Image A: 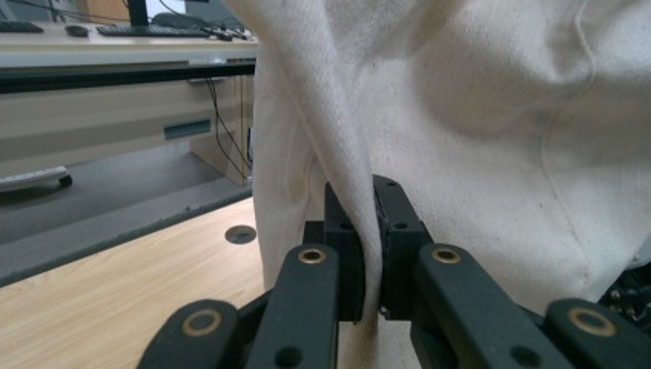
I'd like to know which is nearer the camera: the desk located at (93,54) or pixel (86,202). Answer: desk located at (93,54)
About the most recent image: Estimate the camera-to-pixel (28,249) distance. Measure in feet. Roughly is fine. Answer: 4
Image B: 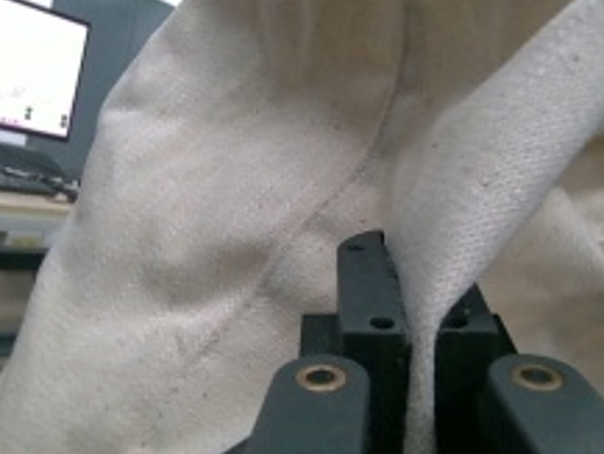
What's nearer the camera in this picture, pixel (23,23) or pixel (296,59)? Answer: pixel (296,59)
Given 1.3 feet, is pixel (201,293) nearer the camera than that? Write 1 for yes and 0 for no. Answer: 1
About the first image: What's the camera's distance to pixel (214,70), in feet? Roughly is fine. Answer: 4
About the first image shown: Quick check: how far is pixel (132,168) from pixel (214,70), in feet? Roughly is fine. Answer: 3
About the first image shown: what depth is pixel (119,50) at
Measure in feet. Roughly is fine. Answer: 4
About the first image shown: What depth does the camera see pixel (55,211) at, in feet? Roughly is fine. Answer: 5
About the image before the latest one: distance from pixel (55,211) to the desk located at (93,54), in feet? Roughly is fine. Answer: 3
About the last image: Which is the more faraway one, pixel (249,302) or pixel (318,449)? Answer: pixel (249,302)
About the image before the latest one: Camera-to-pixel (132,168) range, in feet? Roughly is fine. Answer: 6
